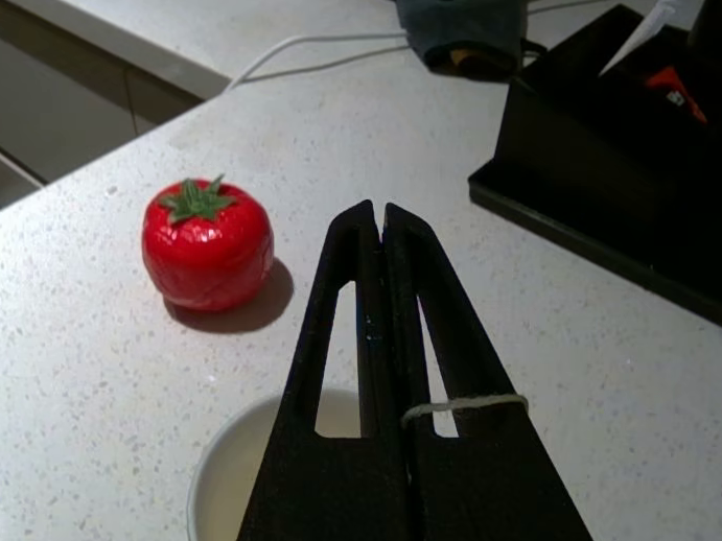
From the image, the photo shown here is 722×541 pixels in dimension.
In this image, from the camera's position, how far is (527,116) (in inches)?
17.33

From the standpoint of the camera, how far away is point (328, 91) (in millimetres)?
588

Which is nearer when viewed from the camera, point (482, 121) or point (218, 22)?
point (482, 121)

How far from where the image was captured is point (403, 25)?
0.64m

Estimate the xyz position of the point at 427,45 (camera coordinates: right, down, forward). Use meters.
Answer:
(0.061, -0.204, 0.613)

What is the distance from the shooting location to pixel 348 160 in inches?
20.47

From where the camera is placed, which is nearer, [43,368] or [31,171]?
[43,368]

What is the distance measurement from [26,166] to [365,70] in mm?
805

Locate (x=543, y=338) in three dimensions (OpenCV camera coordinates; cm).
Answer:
(10.7, 4.0, 40.3)

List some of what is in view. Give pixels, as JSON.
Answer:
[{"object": "thin pale string", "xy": [465, 404]}]

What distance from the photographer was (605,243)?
44.2 centimetres

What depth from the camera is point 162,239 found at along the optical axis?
363 mm

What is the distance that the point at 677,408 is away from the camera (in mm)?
374

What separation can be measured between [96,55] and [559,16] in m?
0.52

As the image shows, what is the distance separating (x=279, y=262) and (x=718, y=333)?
26.9 cm

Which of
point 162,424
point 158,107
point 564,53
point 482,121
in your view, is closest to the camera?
point 162,424

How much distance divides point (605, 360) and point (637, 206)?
100mm

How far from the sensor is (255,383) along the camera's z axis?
0.37 meters
